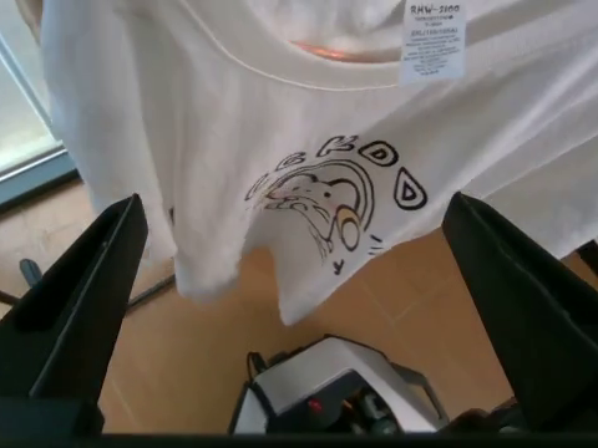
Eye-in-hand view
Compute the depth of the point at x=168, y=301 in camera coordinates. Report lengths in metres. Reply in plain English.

The estimated depth of the point at x=168, y=301 from the camera is 1.23m.

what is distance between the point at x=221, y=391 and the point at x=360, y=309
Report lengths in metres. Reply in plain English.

As the crow flies, the point at x=221, y=391 to the point at x=360, y=309 is 0.52m.

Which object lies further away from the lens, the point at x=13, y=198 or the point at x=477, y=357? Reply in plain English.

Measured from the camera, the farther of the point at x=13, y=198 and the point at x=477, y=357 is the point at x=477, y=357.

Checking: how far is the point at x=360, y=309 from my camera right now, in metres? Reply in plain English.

Measured from the camera, the point at x=360, y=309 is 1.38m away.

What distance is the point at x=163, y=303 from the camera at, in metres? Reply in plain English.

Looking through the camera, the point at x=163, y=303 is about 1.23m away.

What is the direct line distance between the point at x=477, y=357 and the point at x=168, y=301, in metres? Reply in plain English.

Between the point at x=477, y=357 and the point at x=168, y=301, the distance is 1.03m.

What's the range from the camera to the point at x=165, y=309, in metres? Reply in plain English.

The point at x=165, y=309 appears at a camera distance of 1.22m.

